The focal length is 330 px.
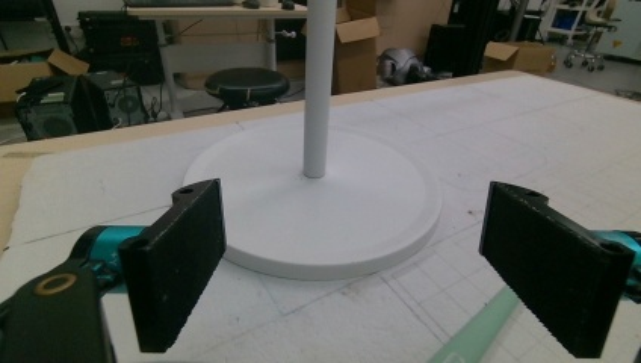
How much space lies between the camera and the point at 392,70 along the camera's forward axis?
2.52 meters

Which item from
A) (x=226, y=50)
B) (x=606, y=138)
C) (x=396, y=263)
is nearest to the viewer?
(x=396, y=263)

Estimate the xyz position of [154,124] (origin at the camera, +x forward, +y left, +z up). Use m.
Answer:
(0.382, 0.194, 0.067)

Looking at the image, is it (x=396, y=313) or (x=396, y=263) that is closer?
(x=396, y=313)

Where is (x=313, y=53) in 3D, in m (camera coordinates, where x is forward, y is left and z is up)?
(0.222, 0.005, 0.086)

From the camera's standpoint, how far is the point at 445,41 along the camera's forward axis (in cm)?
278.8

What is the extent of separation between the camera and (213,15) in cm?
139.1

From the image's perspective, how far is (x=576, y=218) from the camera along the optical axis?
0.851 feet

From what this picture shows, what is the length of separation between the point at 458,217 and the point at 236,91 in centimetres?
103.3

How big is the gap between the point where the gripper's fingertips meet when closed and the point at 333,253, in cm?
9.5

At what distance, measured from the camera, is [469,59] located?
169.4 cm

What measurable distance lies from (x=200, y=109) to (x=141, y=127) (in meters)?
1.63

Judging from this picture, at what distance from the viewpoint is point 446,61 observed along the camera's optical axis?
2821 millimetres

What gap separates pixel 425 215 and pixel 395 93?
12.62 inches

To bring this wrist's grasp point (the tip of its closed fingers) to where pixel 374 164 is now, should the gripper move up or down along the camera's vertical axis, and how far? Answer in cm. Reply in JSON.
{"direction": "up", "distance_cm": 2.3}

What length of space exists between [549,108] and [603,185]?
8.92 inches

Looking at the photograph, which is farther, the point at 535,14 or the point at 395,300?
the point at 535,14

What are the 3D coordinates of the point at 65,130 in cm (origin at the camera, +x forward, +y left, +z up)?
(125.3, 98.2, 19.6)

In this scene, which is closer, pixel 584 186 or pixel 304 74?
pixel 584 186

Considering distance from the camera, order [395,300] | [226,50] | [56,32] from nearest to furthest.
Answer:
[395,300]
[226,50]
[56,32]

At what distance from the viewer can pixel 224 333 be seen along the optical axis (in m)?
0.17

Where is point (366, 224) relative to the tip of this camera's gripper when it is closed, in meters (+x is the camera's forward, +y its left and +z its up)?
(0.113, -0.022, -0.022)

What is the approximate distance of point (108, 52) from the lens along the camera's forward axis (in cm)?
225.9

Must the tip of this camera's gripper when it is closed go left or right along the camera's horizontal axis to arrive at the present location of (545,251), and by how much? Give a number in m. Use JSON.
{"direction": "right", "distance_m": 0.043}

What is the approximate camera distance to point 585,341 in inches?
2.58

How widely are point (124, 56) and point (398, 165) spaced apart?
2.56 metres

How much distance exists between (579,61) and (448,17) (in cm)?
161.2
